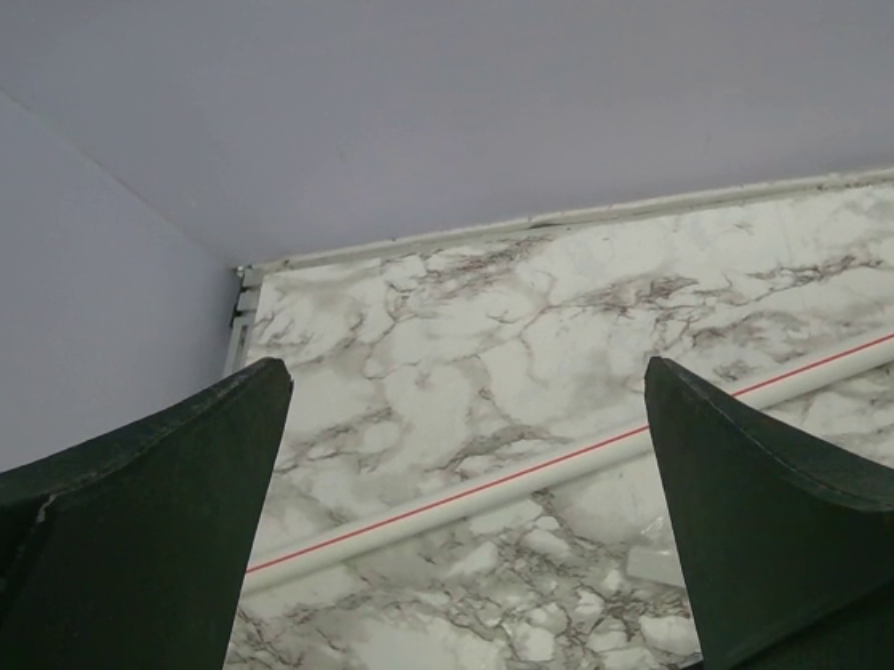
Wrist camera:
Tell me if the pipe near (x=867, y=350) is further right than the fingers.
yes
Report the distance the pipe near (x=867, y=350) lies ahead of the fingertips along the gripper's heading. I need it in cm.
roughly 17.3 centimetres
